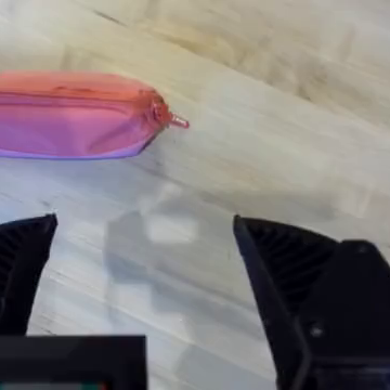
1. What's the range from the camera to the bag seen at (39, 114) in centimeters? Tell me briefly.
The bag seen at (39, 114) sits about 32.8 centimeters away.
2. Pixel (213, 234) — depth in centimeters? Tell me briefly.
Its depth is about 42.7 centimeters.
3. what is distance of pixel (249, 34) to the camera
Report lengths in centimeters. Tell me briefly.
42.8 centimeters, roughly.
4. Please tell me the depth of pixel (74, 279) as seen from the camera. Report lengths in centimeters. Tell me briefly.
Approximately 41.4 centimeters.
